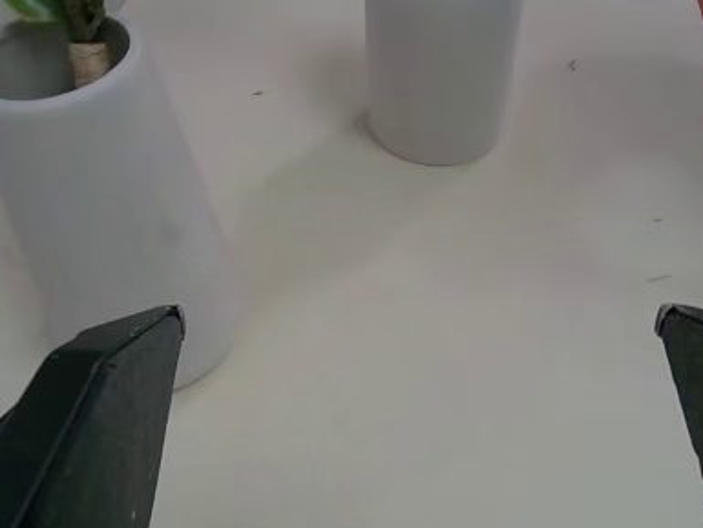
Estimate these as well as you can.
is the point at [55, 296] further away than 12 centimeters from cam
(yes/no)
yes

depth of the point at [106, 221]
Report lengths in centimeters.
23.1

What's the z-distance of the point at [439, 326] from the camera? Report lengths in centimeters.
31.5

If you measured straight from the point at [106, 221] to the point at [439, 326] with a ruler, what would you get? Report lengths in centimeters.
14.9

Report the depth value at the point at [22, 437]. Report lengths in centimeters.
6.5

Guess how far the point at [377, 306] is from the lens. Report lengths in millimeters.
324

